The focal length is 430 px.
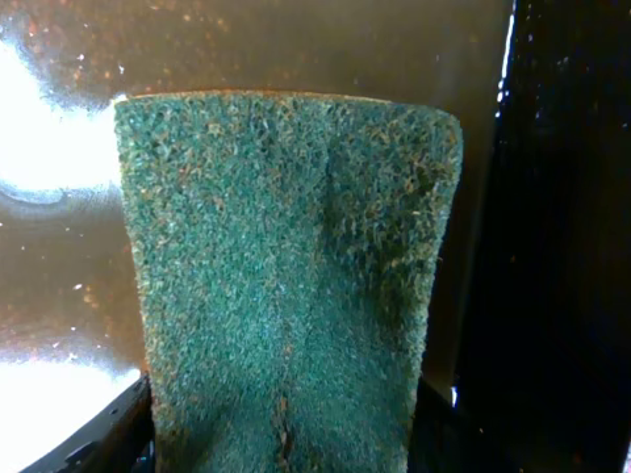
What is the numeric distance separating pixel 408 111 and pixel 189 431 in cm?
6.2

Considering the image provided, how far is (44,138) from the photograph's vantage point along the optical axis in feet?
0.261

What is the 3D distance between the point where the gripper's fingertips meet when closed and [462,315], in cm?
4.8

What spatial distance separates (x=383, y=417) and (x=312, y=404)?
1.2 centimetres

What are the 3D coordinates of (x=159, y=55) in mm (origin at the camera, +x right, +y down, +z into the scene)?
(-31, -35, 81)

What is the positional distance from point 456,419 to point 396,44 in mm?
73

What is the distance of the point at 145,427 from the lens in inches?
2.64

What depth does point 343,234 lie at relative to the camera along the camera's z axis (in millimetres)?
66

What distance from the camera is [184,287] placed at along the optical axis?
64 millimetres

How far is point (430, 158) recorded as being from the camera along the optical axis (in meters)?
0.063

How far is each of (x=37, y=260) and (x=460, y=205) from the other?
0.094 meters

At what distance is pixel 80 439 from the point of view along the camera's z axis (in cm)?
5.9

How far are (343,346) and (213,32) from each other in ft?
0.211

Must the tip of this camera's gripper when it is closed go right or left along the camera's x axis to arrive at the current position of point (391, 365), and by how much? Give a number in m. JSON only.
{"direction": "right", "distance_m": 0.021}

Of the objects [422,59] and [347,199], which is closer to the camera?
[347,199]

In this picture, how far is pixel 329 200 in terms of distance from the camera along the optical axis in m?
0.065

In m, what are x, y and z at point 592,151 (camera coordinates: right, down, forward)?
(0.047, -0.015, 0.077)

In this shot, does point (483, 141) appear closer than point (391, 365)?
No

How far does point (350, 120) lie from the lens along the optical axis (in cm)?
6.3

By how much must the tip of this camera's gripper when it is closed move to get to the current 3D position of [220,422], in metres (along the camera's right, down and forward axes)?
(-0.008, -0.003, -0.024)

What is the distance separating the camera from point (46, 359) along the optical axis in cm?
8.9

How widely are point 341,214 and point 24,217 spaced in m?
0.065

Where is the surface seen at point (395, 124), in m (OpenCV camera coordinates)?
(0.011, -0.016, 0.063)
